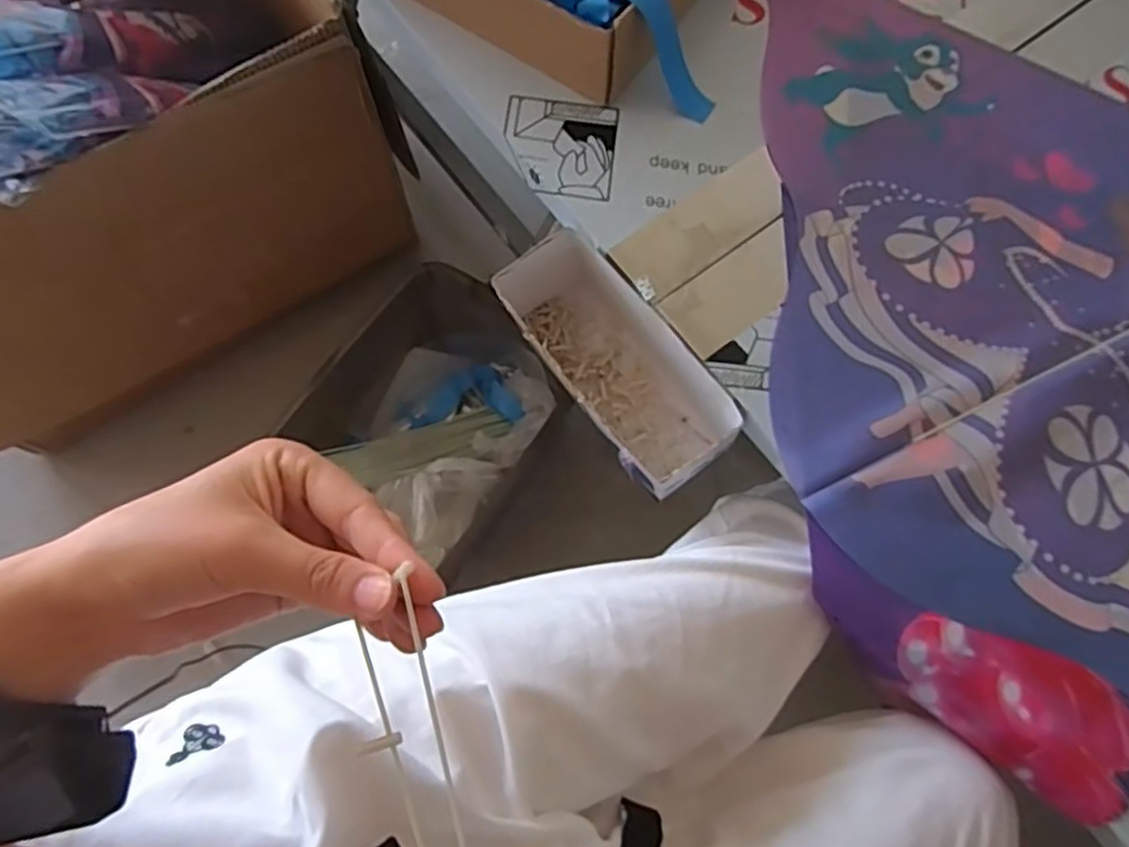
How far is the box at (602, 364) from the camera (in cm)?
60.0
